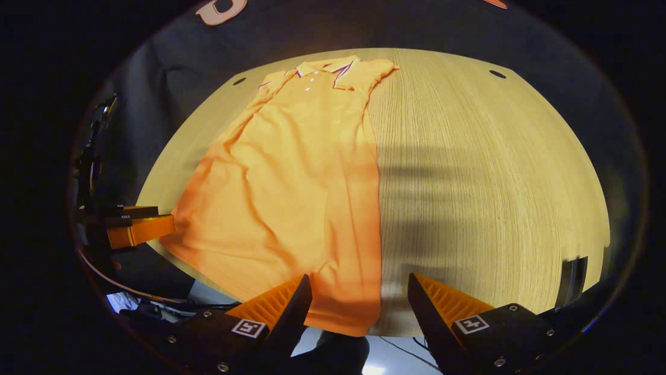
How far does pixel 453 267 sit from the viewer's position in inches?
5.35

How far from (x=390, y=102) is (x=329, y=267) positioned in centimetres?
27.8

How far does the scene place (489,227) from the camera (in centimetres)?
14.4

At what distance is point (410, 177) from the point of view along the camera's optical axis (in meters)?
0.195

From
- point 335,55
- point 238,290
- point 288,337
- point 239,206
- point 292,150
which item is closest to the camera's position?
point 288,337

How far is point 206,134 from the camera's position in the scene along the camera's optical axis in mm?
363

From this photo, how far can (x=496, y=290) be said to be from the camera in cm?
10.8

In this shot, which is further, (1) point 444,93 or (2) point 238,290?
(1) point 444,93

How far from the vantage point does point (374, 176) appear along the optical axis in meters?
0.202

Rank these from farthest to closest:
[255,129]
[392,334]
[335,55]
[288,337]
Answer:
[335,55] > [255,129] > [392,334] > [288,337]

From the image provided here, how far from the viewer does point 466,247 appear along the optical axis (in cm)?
14.1

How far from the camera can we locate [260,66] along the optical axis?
0.601 m

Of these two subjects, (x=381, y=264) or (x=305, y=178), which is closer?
(x=381, y=264)

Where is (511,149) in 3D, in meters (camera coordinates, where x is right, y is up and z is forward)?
(0.246, 0.067, 0.180)

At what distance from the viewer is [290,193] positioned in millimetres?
208

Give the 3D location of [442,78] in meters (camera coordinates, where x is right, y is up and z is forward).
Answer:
(0.219, 0.267, 0.301)

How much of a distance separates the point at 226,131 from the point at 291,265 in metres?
0.272

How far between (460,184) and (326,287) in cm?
18.0

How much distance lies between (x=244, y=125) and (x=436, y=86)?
1.176ft

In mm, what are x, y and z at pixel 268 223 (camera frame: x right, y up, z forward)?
(-70, -42, 195)

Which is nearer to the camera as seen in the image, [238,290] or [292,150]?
[238,290]

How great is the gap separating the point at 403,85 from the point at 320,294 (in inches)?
15.17

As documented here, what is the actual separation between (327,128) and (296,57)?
55.6 centimetres
